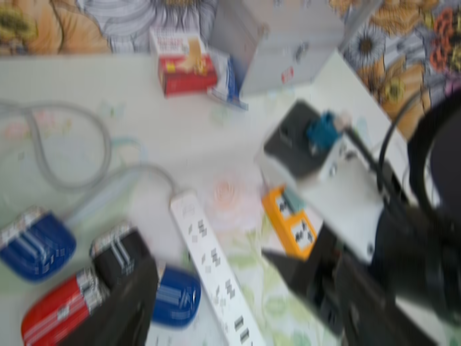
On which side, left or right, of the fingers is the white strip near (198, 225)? The answer is left.
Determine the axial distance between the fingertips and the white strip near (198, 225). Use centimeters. Estimated 17.8 cm.
